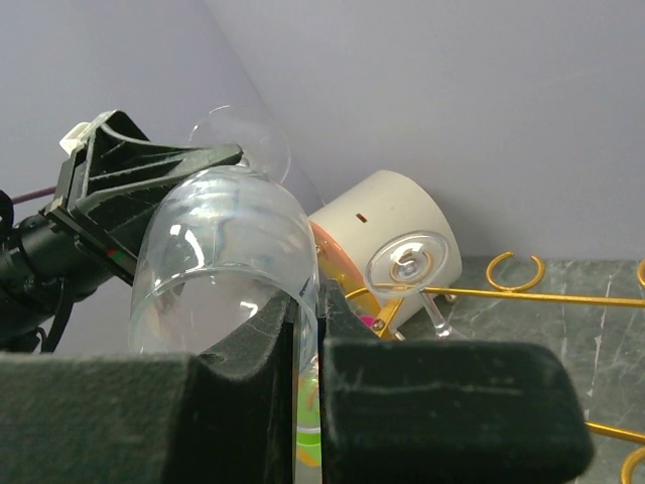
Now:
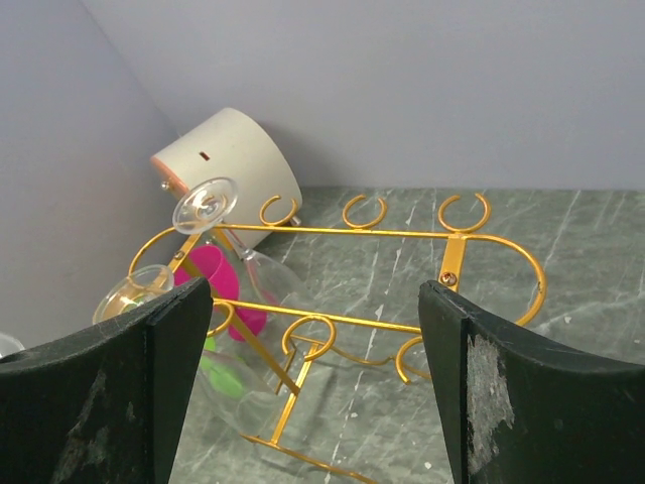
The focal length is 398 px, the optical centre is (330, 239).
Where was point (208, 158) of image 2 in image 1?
[365, 220]
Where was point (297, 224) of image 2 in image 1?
[453, 298]
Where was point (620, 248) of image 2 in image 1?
out of view
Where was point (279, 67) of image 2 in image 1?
[442, 125]
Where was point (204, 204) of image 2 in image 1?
[401, 262]
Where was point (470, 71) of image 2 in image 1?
out of view
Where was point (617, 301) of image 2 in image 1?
out of view
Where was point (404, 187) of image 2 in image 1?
[589, 258]
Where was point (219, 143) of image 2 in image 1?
[376, 205]
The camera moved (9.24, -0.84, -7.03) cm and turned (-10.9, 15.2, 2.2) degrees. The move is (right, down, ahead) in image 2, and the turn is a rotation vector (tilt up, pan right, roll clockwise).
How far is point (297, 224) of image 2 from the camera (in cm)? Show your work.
In image 1: (453, 298)
Lens distortion: small
Corrected for the turn = (453, 298) rotated by (10.9, -15.2, -2.2) degrees = (343, 218)
Parallax in x = 343 - 297 = 46 px
Pixels from centre = 343 - 330 = 13 px
Depth = (focal length × move right - pixels from centre × move ahead) / parallax = (398 × 9.24 - 13 × (-7.03)) / 46 = (3677.52 - (-91.39)) / 46 = 3768.91 / 46 = 81.9 cm
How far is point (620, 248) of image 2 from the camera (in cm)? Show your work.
In image 1: out of view, so can't triangulate
Depth ≈ 57.2 cm
